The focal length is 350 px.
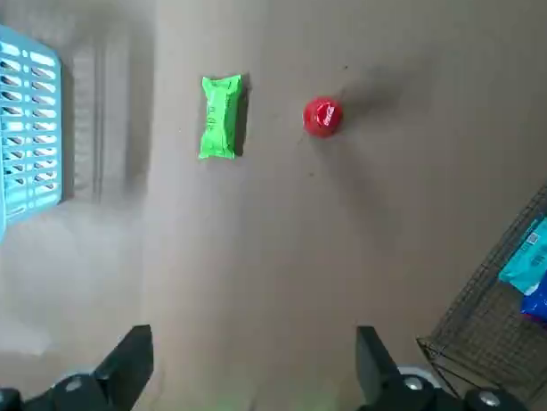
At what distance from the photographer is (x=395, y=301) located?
592mm

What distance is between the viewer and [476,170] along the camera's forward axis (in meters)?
0.537

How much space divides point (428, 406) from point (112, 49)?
60.8cm

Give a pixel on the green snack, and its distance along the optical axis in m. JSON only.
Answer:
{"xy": [222, 116], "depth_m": 0.510}

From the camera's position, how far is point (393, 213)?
1.837ft

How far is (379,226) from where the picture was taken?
0.566m

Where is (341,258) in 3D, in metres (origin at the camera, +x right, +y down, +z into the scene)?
(0.115, 0.091, 0.582)

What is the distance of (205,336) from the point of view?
24.82 inches

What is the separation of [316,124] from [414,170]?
0.246 metres

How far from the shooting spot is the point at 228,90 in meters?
0.508

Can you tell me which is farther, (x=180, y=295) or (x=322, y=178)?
(x=180, y=295)

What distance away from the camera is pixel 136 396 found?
121mm

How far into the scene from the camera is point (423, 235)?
1.851 feet

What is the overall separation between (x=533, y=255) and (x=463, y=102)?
0.871ft

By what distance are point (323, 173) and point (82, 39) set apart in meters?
0.429

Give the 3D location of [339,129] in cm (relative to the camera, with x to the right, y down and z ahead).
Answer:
(10.3, -11.8, 53.8)

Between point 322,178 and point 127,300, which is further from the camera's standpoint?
point 127,300

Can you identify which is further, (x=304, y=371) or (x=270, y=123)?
(x=304, y=371)

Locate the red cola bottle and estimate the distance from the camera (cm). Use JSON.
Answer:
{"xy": [323, 116], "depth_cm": 36.2}
